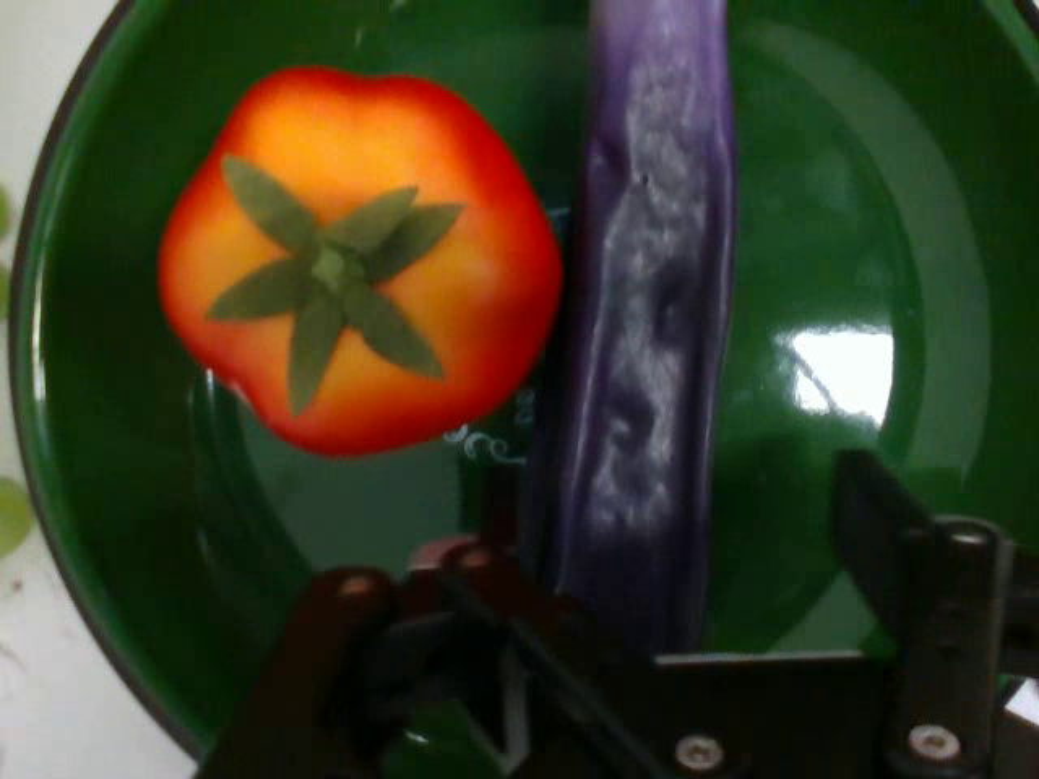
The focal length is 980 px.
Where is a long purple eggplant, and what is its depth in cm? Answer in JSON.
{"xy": [619, 510], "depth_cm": 18.5}
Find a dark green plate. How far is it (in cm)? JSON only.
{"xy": [885, 331], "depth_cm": 22.1}
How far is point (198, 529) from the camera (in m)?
0.224
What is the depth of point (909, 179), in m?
0.210
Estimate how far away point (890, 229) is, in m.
0.216
